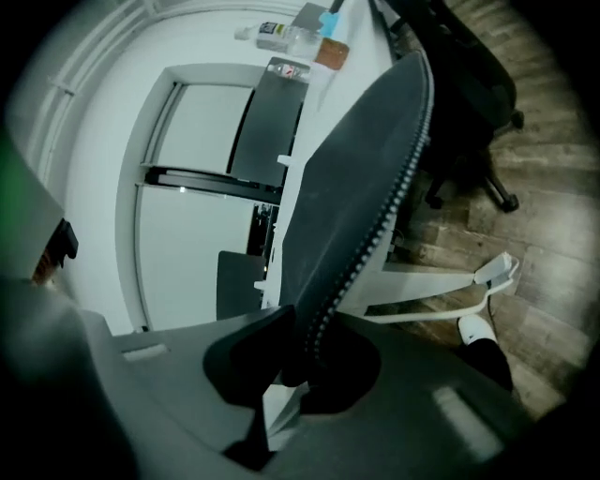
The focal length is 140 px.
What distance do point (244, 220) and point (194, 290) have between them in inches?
21.00

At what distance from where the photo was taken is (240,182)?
736 millimetres

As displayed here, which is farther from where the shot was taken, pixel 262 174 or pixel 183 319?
pixel 183 319

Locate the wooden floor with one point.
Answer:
(552, 187)

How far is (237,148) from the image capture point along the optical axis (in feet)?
1.619

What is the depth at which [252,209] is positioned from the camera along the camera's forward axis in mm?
719

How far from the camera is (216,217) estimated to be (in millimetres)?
678

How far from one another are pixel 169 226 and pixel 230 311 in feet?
1.907

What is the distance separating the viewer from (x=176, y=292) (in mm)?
679

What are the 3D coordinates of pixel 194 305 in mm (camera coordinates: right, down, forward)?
(-672, 434, 717)

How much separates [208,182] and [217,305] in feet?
2.182

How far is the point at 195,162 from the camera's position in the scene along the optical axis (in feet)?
2.079

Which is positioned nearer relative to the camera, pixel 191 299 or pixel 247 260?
pixel 247 260

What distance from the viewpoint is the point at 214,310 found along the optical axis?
0.751 metres

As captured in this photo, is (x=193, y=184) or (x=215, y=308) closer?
(x=193, y=184)

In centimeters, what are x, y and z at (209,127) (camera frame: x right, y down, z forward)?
(-52.8, -63.2, 60.9)

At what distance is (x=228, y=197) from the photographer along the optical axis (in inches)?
26.78

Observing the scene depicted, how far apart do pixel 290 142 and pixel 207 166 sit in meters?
0.491
